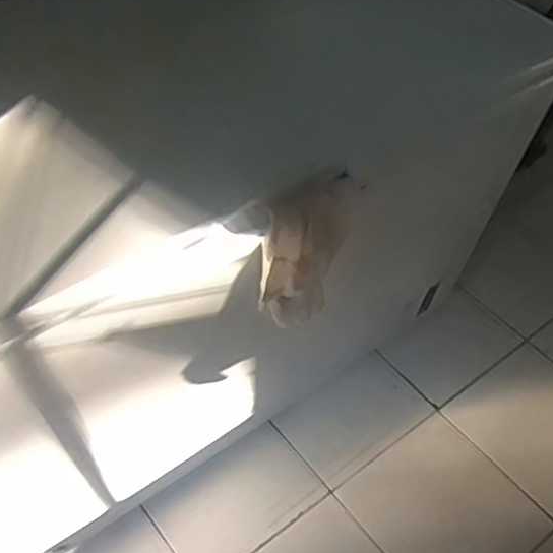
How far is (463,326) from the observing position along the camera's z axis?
1.798 meters

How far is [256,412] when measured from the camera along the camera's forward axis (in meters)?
1.406

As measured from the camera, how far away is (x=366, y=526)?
55.20 inches

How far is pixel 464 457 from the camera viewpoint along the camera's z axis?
1.552 meters

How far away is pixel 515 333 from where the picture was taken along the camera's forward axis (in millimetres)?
1841

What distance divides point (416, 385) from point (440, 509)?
0.336 meters

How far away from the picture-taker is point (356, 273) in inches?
56.19

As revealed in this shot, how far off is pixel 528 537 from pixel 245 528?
67.8 centimetres

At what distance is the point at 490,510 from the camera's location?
1458 mm

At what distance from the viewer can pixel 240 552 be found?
4.318 feet

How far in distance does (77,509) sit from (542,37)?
50.40 inches

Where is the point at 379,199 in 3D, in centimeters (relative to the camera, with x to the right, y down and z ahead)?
(21.5, -15.2, 134.3)

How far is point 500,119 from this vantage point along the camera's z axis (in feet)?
4.295

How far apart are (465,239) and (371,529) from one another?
75.0cm

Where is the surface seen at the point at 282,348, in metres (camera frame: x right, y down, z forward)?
(0.010, 0.176, 1.405)

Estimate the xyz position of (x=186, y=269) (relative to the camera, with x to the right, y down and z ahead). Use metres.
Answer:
(-0.132, -0.004, 0.873)

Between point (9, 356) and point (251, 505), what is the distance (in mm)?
830

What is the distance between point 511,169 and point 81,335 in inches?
41.54
